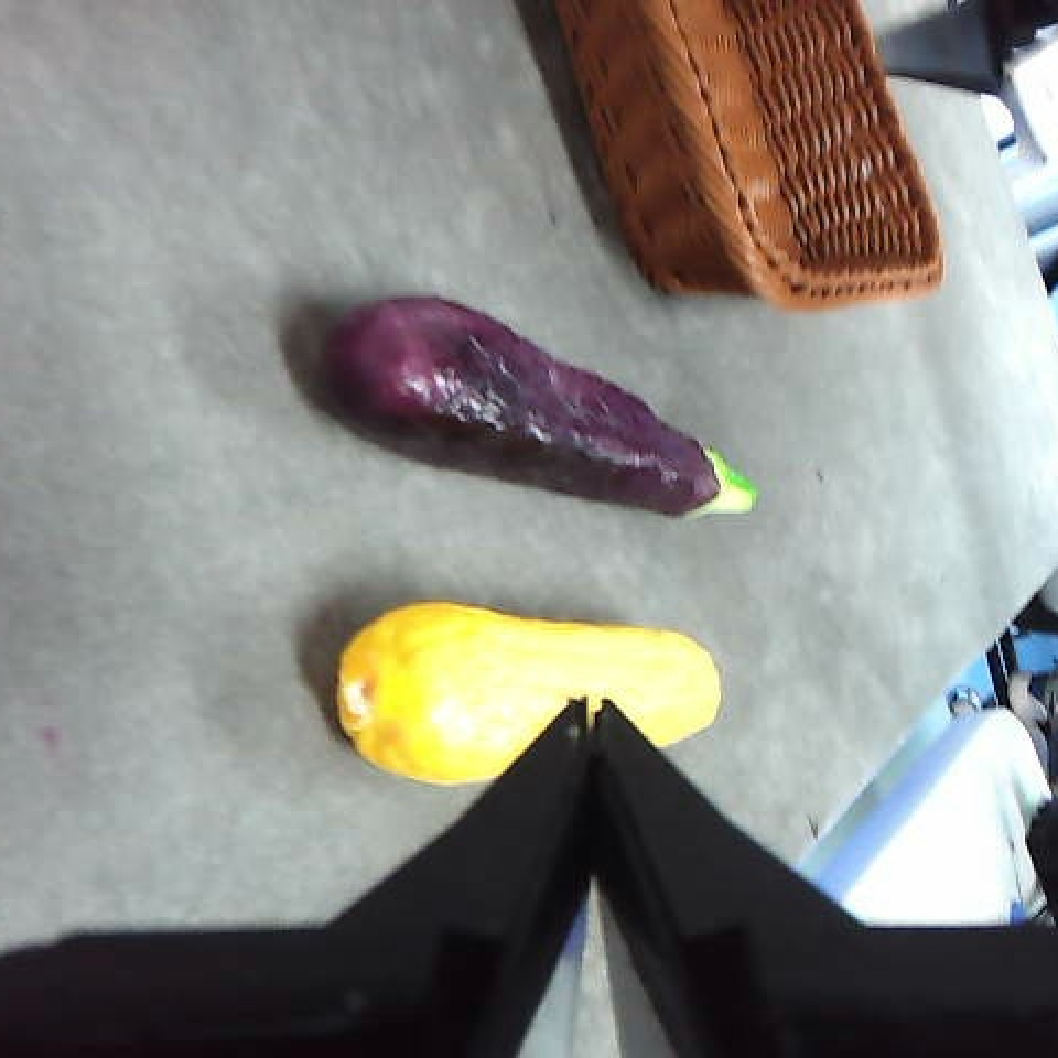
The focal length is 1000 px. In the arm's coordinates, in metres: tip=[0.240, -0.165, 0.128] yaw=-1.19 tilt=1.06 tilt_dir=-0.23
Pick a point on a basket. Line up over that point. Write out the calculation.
Basket: at (761, 144)
Spot straight below the gripper: (181, 833)
Error right in the picture ~ 0.218 m
Error up in the picture ~ 0.335 m
Picture right, in the arm's axes = (cos(yaw), sin(yaw)) = (cos(-1.19), sin(-1.19)) = (0.372, -0.928)
Picture up, in the arm's axes = (-sin(yaw), cos(yaw)) = (0.928, 0.372)
Move = error right * picture right + error up * picture up = 0.218 * (0.372, -0.928) + 0.335 * (0.928, 0.372) = (0.392, -0.078) m
New position = tip + move = (0.240, -0.165) + (0.392, -0.078) = (0.632, -0.243) m
Distance to move = sqrt(0.392**2 + (-0.078)**2) = 0.400 m
Lined up before the move (within 0.02 m)? 0.400 >= 0.02, so no
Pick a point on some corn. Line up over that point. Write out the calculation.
Corn: at (532, 691)
Spot straight below the gripper: (181, 833)
Error right in the picture ~ 0.066 m
Error up in the picture ~ 0.036 m
Picture right, in the arm's axes = (cos(yaw), sin(yaw)) = (cos(-1.19), sin(-1.19)) = (0.372, -0.928)
Picture up, in the arm's axes = (-sin(yaw), cos(yaw)) = (0.928, 0.372)
Move = error right * picture right + error up * picture up = 0.066 * (0.372, -0.928) + 0.036 * (0.928, 0.372) = (0.058, -0.048) m
New position = tip + move = (0.240, -0.165) + (0.058, -0.048) = (0.298, -0.213) m
Distance to move = sqrt(0.058**2 + (-0.048)**2) = 0.075 m
Lined up before the move (within 0.02 m)? 0.075 >= 0.02, so no
